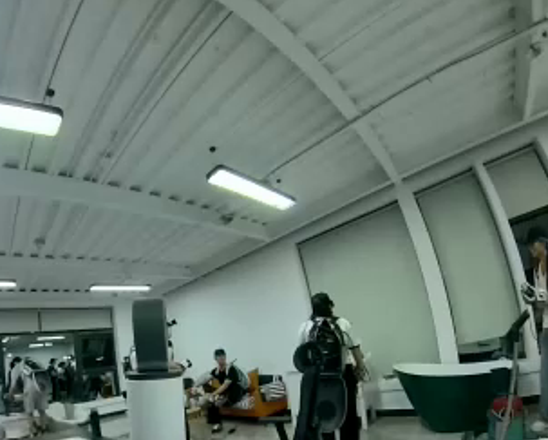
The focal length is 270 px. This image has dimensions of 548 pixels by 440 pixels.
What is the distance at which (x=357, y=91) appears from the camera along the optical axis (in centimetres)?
236.3

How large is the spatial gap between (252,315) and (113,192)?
3.018 meters

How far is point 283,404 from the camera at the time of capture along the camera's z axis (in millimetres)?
3450

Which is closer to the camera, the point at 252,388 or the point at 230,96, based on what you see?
the point at 230,96

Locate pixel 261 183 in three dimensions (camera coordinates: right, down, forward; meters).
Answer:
(-0.108, -0.328, 2.618)

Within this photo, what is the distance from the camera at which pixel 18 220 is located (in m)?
2.038

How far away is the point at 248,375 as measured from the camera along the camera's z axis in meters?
3.813

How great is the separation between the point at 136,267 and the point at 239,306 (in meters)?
1.902

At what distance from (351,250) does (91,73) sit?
3.474m

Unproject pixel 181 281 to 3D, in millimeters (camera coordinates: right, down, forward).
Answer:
(-1803, 1195, 5177)

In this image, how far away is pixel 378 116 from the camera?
268.9 centimetres

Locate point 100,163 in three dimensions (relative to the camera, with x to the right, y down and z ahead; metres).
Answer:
(-1.380, -0.557, 2.020)

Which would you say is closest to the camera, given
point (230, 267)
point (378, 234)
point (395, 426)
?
point (395, 426)

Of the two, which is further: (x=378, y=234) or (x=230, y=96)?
(x=378, y=234)

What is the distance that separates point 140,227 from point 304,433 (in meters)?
2.904

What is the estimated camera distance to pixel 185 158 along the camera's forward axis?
241.9 cm

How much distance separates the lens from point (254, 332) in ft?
13.911

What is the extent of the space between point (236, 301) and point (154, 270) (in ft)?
5.015

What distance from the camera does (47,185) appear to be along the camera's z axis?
5.743 ft

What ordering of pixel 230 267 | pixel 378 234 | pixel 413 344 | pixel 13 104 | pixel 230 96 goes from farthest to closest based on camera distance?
pixel 230 267 → pixel 378 234 → pixel 413 344 → pixel 230 96 → pixel 13 104

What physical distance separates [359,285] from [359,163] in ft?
4.869

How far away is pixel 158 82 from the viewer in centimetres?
168.4

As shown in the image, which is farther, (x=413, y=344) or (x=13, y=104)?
(x=413, y=344)
